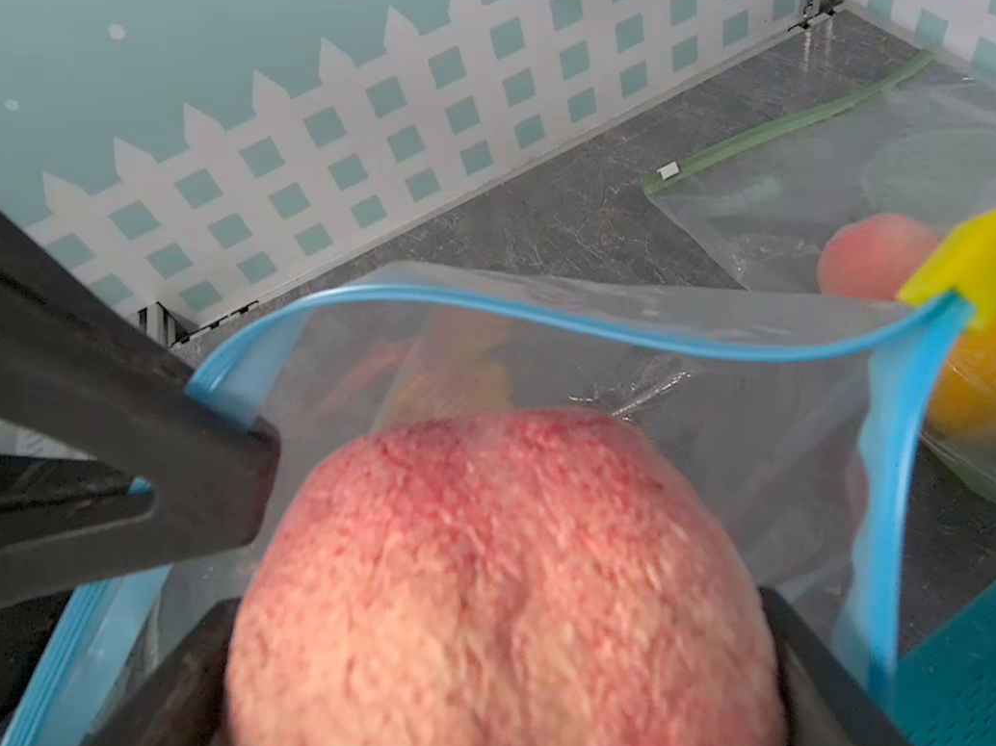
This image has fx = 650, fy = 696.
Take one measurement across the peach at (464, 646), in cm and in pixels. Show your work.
True size ≈ 6.2 cm
Edges: (231, 646), (773, 646)
Size in pixels = 773 - 231 = 542 px
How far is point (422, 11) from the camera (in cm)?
54.0
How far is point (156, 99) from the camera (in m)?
0.505
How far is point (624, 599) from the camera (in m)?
0.070
